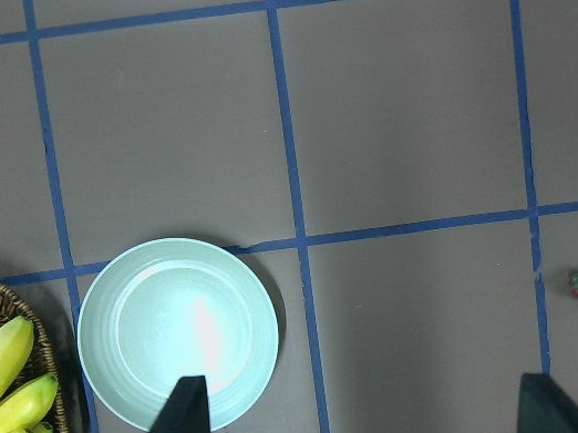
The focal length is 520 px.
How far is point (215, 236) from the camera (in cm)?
52.2
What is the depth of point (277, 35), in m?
0.508
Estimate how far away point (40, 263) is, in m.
0.520
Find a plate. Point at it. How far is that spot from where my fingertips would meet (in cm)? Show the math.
Where the fingertips would meet: at (362, 386), depth ≈ 15.9 cm
Plate: at (175, 309), depth ≈ 52.1 cm
Ahead = object depth - fingertip depth = 52.1 - 15.9 = 36.2 cm
Right of the fingertips ≈ -16.2 cm
Down from the fingertips ≈ 1.1 cm
Distance = √(ahead² + right² + down²) = √(36.2² + (-16.2)² + 1.1²) = 39.7 cm
